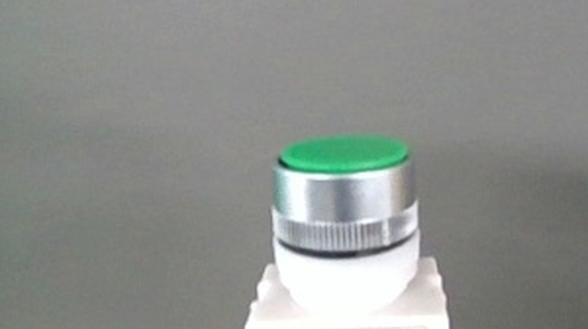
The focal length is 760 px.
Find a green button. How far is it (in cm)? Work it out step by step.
Location: (347, 151)
Opposite edges: (283, 154), (408, 154)
Apparent size = 408 - 283 = 125 px
True size ≈ 2.4 cm
Distance = focal length · true size / apparent size = 760 · 2.4 / 125 = 14.6 cm
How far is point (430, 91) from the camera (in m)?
0.296
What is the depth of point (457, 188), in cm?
30.2
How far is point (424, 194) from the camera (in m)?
0.303
